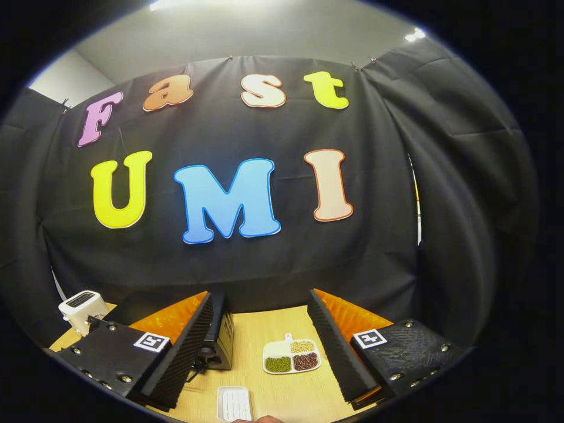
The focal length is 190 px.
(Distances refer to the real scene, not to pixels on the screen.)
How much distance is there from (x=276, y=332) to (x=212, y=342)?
279 millimetres

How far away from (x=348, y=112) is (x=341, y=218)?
1.758 ft

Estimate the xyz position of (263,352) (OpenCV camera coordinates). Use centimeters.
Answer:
(-3.4, 45.3, 39.0)

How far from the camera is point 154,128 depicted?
1.720ft

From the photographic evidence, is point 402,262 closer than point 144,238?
No

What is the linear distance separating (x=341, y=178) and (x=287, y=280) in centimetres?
46.7

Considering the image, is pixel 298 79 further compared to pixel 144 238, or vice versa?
pixel 298 79

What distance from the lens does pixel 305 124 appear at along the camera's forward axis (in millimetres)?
649

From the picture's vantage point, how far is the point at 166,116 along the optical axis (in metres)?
0.534

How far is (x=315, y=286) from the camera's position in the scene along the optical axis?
651 mm

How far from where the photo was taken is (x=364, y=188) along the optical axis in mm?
693

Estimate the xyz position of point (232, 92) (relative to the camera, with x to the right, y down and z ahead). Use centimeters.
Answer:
(-17.8, -54.6, 59.3)

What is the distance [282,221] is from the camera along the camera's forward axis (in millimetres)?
628

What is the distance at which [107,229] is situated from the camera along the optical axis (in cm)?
48.0

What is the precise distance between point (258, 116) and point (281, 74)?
0.330 metres

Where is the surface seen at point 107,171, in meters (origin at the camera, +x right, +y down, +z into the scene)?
(-0.665, -0.188, 0.473)

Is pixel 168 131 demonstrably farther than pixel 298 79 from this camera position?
No

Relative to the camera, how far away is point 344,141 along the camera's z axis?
68.3cm

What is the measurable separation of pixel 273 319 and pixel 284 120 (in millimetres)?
832

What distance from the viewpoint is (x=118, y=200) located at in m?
0.493

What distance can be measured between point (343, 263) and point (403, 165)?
1.828 ft
